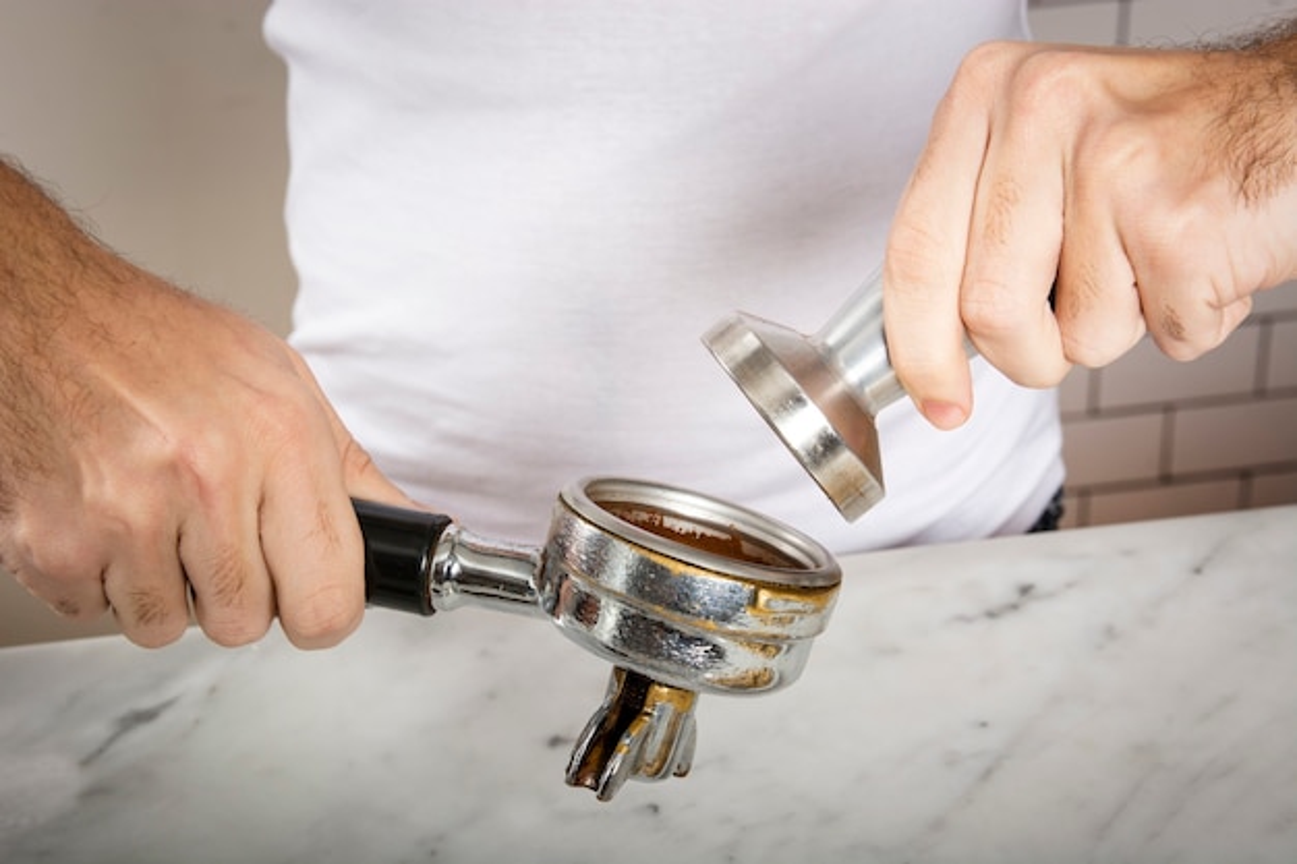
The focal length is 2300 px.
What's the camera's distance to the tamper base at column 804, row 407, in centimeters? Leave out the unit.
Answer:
54.7
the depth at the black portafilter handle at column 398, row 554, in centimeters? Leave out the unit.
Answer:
57.9
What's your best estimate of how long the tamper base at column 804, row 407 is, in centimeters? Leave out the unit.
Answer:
5.7
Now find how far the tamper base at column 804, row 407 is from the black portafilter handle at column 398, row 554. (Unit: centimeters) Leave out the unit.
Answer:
11.2
